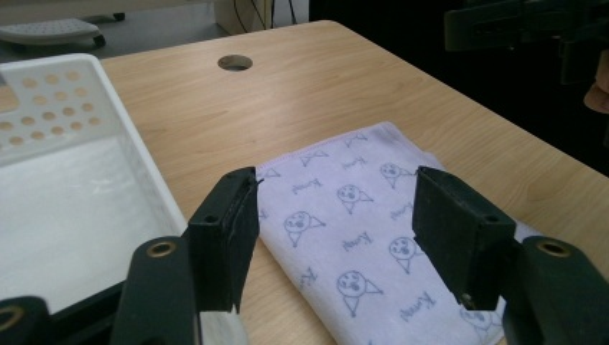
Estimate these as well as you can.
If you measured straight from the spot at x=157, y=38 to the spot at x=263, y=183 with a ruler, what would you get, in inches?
Close to 70.4 inches.
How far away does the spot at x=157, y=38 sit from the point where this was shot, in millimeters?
About 1686 millimeters from the camera.
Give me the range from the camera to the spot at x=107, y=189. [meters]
About 0.268 meters from the camera.
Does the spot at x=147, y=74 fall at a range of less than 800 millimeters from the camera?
Yes.
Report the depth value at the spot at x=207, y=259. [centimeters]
7.0 centimeters, roughly.
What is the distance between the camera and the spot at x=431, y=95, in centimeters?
The depth is 43.5 centimeters.
